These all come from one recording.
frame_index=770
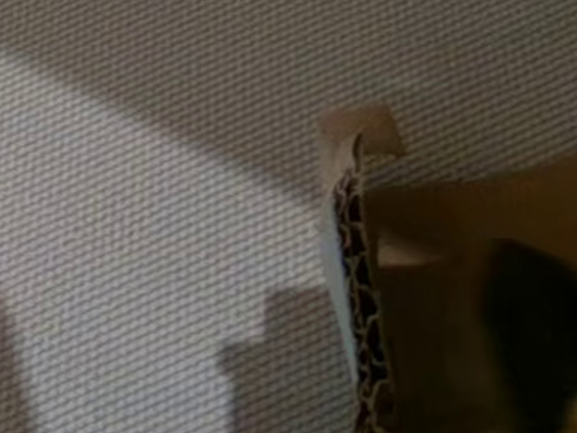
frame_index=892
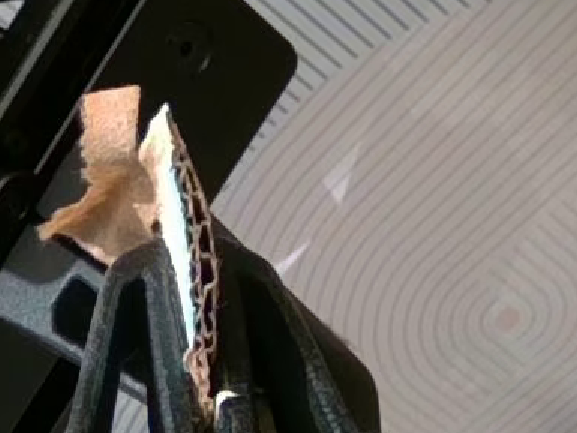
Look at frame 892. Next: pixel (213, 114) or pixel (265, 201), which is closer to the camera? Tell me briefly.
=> Looks like pixel (213, 114).
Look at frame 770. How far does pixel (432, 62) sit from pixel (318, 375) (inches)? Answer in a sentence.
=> My estimate is 2.3in.
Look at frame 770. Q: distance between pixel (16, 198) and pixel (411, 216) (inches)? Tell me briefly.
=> Roughly 2.6in.
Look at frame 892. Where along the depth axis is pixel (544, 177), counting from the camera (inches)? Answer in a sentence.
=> It's about 29.7in away.
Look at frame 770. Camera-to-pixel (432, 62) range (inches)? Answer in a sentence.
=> That's 7.0in.
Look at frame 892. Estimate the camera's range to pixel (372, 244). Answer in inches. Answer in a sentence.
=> It's roughly 30.0in from the lens.
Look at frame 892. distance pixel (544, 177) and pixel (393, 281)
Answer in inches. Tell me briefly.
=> 5.1in
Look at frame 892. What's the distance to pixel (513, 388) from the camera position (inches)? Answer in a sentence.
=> That's 33.2in.
